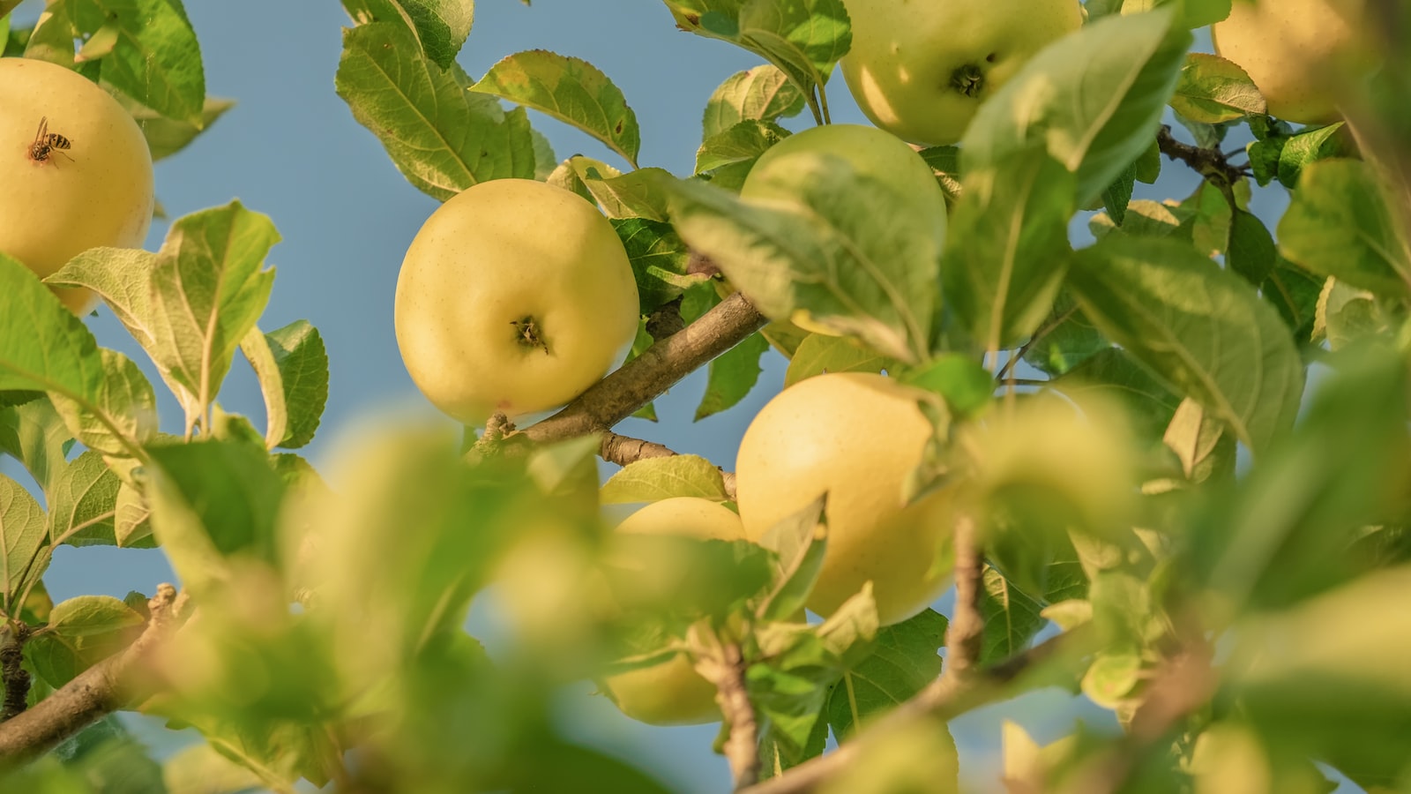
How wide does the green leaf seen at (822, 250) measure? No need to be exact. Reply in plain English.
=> The green leaf seen at (822, 250): about 4 cm.
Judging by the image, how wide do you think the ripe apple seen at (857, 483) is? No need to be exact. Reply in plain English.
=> Just about 7 cm.
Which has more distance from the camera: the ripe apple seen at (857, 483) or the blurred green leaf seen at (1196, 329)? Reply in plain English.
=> The ripe apple is the more distant one.
